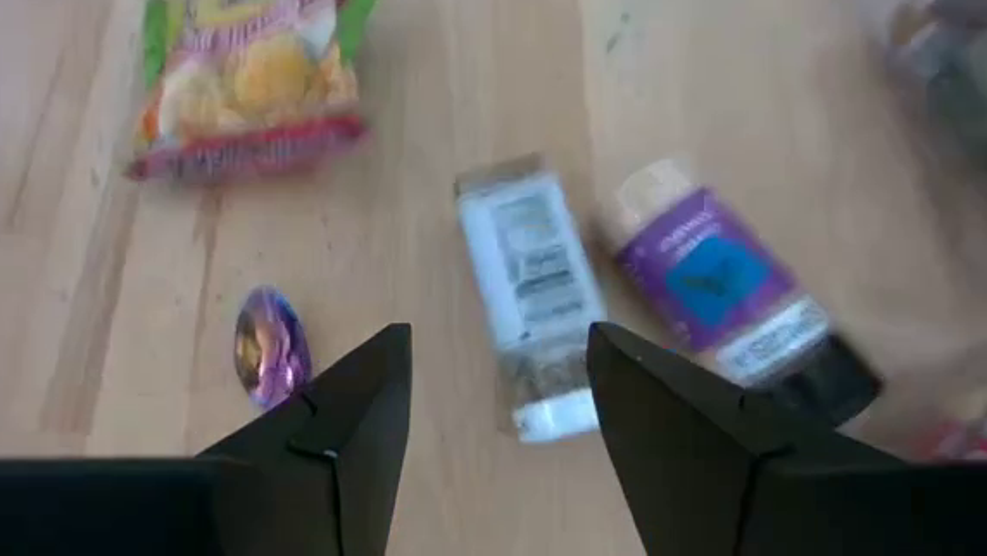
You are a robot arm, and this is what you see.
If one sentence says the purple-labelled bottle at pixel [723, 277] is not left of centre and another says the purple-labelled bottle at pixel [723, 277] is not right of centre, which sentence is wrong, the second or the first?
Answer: the second
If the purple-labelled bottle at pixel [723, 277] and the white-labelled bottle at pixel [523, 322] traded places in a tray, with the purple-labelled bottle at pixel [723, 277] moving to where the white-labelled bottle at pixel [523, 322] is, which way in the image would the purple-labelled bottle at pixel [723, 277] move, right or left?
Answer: left
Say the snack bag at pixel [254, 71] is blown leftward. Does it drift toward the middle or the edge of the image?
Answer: the edge
